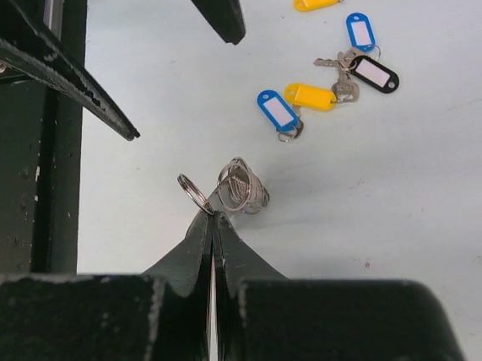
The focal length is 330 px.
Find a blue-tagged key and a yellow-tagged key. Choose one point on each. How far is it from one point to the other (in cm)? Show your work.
Blue-tagged key: at (359, 27), depth ≈ 32.5 cm
Yellow-tagged key: at (300, 94), depth ≈ 30.9 cm
Difference across the image ≈ 9.5 cm
Depth difference = 32.5 - 30.9 = 1.6 cm
Distance = √(difference across the image² + depth difference²) = √(9.5² + 1.6²) = 9.6 cm
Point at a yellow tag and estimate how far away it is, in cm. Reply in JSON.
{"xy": [306, 2], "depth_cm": 33.8}
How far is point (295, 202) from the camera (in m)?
0.288
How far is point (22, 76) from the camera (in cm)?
34.4
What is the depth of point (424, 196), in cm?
27.8
